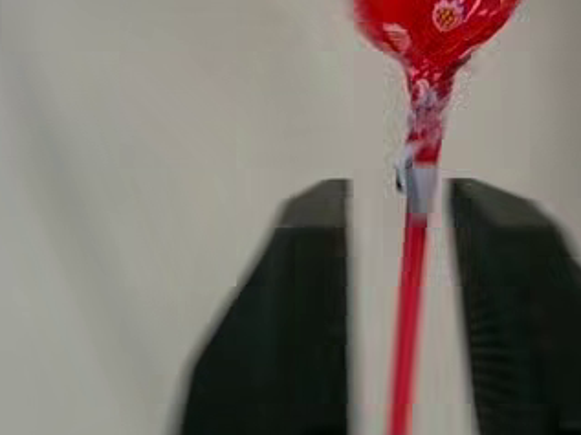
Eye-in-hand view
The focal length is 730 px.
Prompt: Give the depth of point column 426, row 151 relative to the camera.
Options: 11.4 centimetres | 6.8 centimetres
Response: 11.4 centimetres

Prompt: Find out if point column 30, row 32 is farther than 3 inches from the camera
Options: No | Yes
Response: Yes

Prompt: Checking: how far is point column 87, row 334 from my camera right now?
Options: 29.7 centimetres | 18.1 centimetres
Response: 18.1 centimetres

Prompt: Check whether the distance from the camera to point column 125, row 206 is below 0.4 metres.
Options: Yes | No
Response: Yes

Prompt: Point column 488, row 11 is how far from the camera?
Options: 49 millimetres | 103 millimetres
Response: 103 millimetres

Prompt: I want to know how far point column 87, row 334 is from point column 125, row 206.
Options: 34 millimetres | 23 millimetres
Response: 34 millimetres

